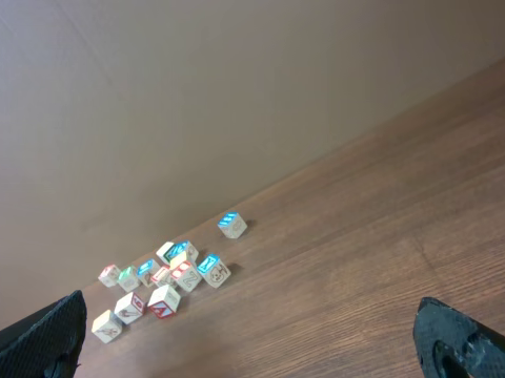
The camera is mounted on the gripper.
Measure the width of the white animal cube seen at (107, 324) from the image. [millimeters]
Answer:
38 mm
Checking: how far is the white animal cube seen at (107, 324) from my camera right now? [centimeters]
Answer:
50.5 cm
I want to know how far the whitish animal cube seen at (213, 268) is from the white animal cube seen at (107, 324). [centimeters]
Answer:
19.4 cm
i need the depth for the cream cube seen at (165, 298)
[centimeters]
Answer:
46.8 cm
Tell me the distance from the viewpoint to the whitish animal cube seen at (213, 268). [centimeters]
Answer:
46.0 cm
